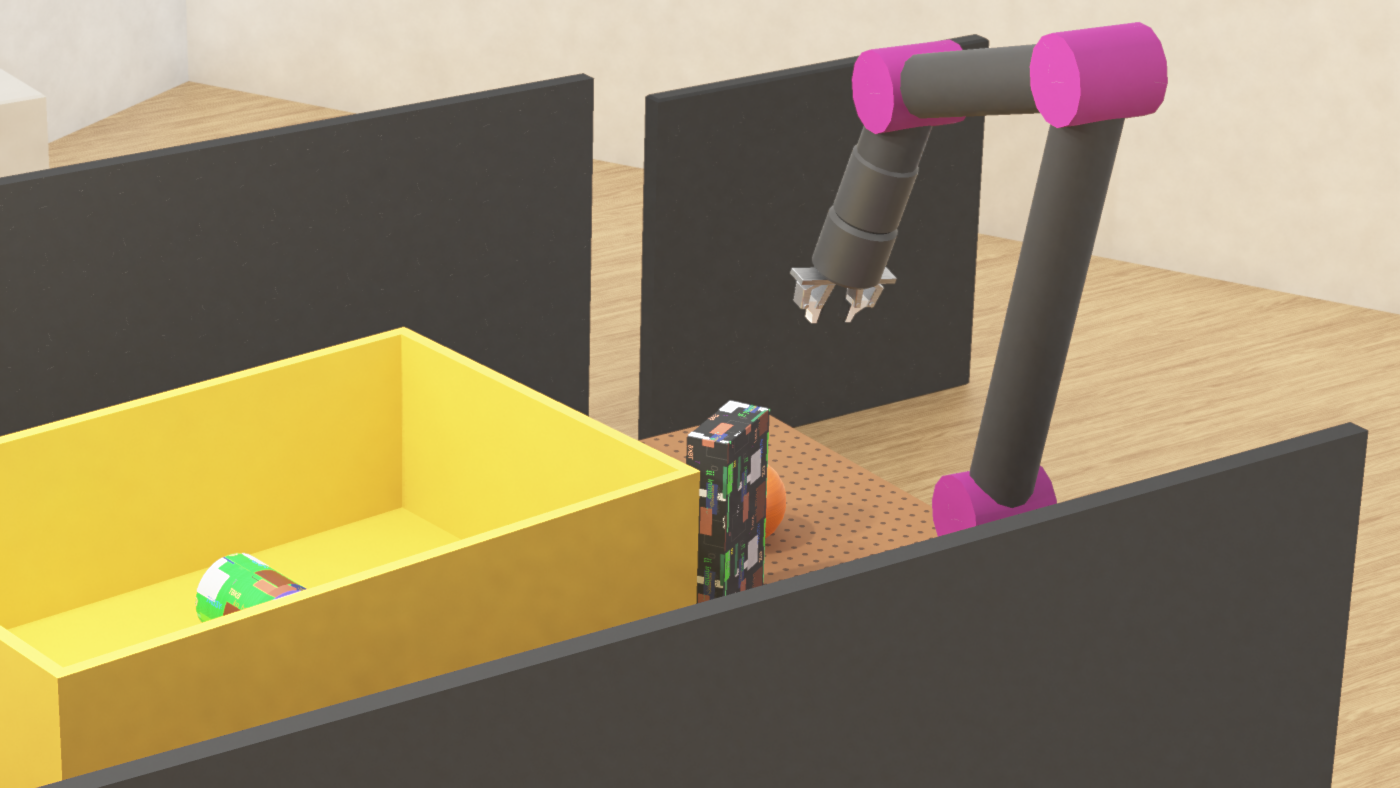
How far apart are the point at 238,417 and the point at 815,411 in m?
2.621

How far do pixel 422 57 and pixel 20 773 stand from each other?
4387mm

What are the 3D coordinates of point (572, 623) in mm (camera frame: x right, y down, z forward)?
(-101, 183, 2885)

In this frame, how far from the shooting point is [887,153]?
3.110 m

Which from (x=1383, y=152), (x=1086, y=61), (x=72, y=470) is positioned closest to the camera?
(x=1086, y=61)

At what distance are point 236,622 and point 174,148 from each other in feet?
2.841

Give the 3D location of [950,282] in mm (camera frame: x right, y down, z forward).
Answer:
(396, -176, 5730)

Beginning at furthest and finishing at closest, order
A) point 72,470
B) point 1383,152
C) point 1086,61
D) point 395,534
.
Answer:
point 1383,152 → point 395,534 → point 72,470 → point 1086,61

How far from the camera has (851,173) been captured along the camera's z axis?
3.135 m

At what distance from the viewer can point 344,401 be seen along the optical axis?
317.0 centimetres

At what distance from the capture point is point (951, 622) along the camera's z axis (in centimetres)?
261.9

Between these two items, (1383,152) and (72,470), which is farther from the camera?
(1383,152)

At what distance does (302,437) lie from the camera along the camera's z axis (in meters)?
3.151

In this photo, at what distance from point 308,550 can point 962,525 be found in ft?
1.929

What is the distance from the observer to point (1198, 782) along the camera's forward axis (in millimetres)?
2837

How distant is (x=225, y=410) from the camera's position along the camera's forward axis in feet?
10.123

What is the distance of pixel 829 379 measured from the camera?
565.0 centimetres

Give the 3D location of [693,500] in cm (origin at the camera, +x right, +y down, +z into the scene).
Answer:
(-0.5, 8.6, 293.3)

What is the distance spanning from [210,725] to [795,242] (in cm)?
293.3

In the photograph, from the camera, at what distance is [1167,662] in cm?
276.9

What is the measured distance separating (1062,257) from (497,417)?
0.550 metres

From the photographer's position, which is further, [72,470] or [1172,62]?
[1172,62]

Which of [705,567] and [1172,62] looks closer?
[705,567]
